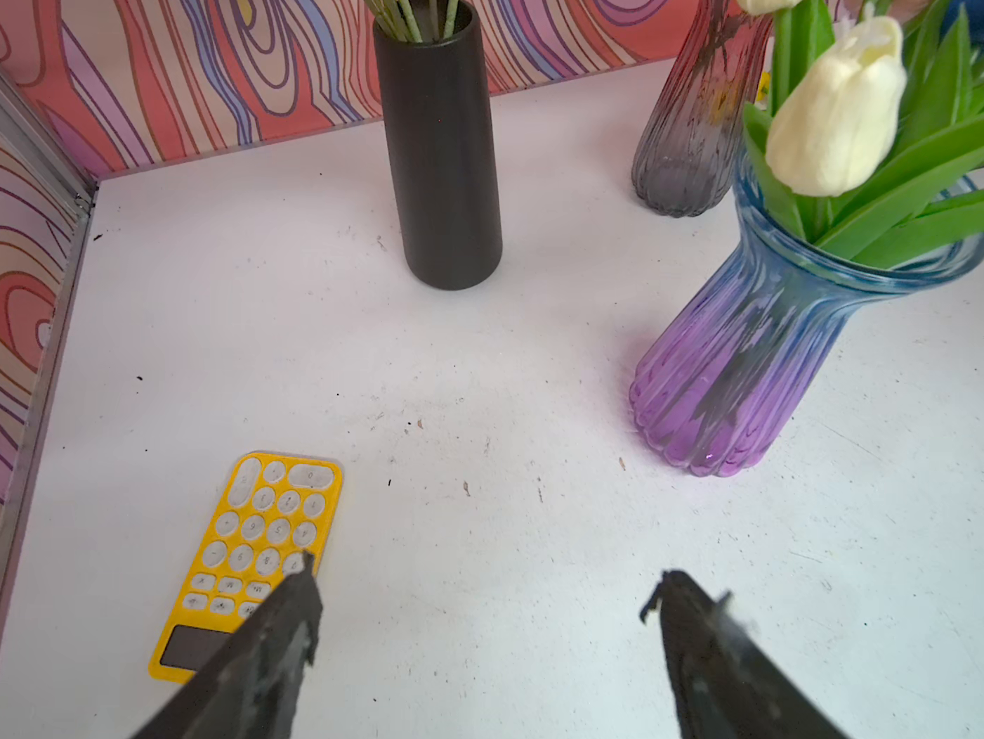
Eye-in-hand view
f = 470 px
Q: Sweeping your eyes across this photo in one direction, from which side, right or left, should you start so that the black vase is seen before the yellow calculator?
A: right
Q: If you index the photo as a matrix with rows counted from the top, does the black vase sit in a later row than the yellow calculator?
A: no
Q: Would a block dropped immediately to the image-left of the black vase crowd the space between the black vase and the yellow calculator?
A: yes
